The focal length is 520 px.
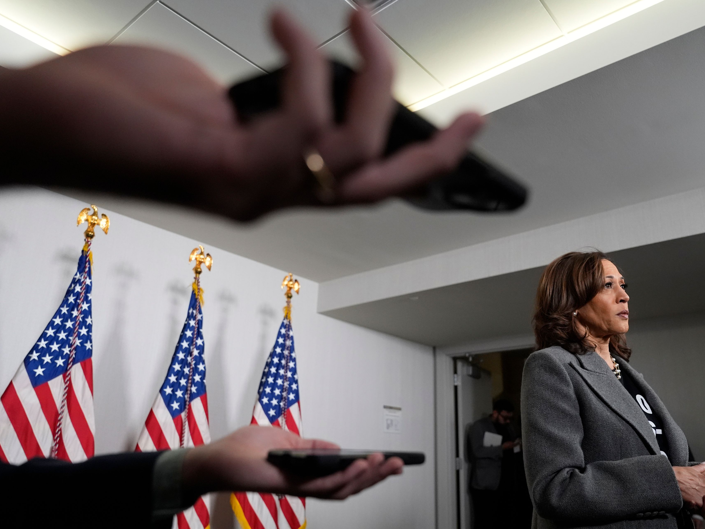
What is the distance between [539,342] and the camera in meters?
1.40

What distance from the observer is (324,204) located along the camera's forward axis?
0.27m

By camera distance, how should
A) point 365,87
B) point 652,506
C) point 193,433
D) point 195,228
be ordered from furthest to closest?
1. point 195,228
2. point 193,433
3. point 652,506
4. point 365,87

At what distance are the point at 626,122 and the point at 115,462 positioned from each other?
2.22m

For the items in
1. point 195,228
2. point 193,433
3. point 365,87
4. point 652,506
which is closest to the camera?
point 365,87

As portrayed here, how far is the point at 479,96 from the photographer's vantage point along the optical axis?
2.10 meters

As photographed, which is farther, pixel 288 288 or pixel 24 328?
pixel 288 288

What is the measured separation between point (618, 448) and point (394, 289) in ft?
8.44

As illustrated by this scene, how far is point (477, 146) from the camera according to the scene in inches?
89.8

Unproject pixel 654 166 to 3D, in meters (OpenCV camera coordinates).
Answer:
(1.39, -0.45, 2.42)

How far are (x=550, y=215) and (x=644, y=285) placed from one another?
85 cm

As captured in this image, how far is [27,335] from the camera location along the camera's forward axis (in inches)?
99.1

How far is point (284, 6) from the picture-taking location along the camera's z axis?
5.68 ft

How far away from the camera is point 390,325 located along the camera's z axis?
14.3 ft

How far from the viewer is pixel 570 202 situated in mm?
2780

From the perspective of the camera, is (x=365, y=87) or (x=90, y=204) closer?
(x=365, y=87)

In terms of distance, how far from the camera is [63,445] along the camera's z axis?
2.18 m

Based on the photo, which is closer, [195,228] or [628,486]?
[628,486]

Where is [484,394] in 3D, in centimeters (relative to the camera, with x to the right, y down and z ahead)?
(131, 130, 519)

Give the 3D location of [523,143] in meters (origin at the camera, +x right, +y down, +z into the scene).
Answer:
(0.73, -0.52, 2.25)

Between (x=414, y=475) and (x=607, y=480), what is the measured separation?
367 centimetres

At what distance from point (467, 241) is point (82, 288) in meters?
2.22

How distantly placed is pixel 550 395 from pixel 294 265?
2.75 meters
